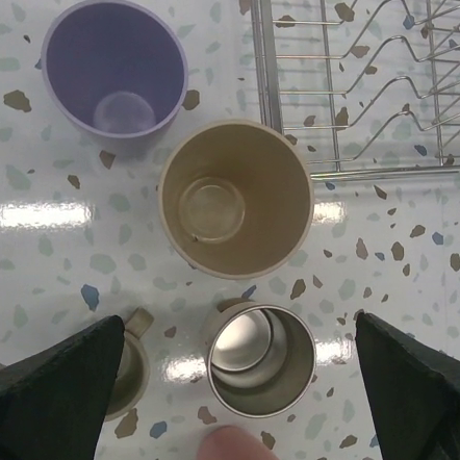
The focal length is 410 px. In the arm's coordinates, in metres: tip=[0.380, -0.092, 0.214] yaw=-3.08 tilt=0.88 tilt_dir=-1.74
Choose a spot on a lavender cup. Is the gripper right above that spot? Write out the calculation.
Lavender cup: pixel (113, 62)
Where the gripper would land: (186, 283)
Error right in the image ~ -0.056 m
Error up in the image ~ 0.157 m
Image right, in the arm's axes = (cos(yaw), sin(yaw)) = (cos(-3.08), sin(-3.08)) = (-0.998, -0.062)
Image up, in the arm's axes = (-sin(yaw), cos(yaw)) = (0.062, -0.998)
Move = error right * image right + error up * image up = -0.056 * (-0.998, -0.062) + 0.157 * (0.062, -0.998) = (0.066, -0.153) m
Goal = tip + move = (0.380, -0.092) + (0.066, -0.153) = (0.446, -0.245) m
Length of the move = sqrt(0.066**2 + (-0.153)**2) = 0.167 m
Lined up (within 0.02 m)? 0.167 >= 0.02, so no
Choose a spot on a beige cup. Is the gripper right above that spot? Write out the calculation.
Beige cup: pixel (132, 377)
Where the gripper would land: (186, 283)
Error right in the image ~ -0.043 m
Error up in the image ~ -0.067 m
Image right, in the arm's axes = (cos(yaw), sin(yaw)) = (cos(-3.08), sin(-3.08)) = (-0.998, -0.062)
Image up, in the arm's axes = (-sin(yaw), cos(yaw)) = (0.062, -0.998)
Move = error right * image right + error up * image up = -0.043 * (-0.998, -0.062) + (-0.067) * (0.062, -0.998) = (0.039, 0.070) m
Goal = tip + move = (0.380, -0.092) + (0.039, 0.070) = (0.419, -0.022) m
Length of the move = sqrt(0.039**2 + 0.070**2) = 0.080 m
Lined up (within 0.02 m)? 0.080 >= 0.02, so no
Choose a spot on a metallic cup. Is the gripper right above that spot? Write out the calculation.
Metallic cup: pixel (259, 346)
Where the gripper would land: (186, 283)
Error right in the image ~ 0.064 m
Error up in the image ~ -0.056 m
Image right, in the arm's axes = (cos(yaw), sin(yaw)) = (cos(-3.08), sin(-3.08)) = (-0.998, -0.062)
Image up, in the arm's axes = (-sin(yaw), cos(yaw)) = (0.062, -0.998)
Move = error right * image right + error up * image up = 0.064 * (-0.998, -0.062) + (-0.056) * (0.062, -0.998) = (-0.067, 0.052) m
Goal = tip + move = (0.380, -0.092) + (-0.067, 0.052) = (0.313, -0.040) m
Length of the move = sqrt((-0.067)**2 + 0.052**2) = 0.085 m
Lined up (within 0.02 m)? 0.085 >= 0.02, so no
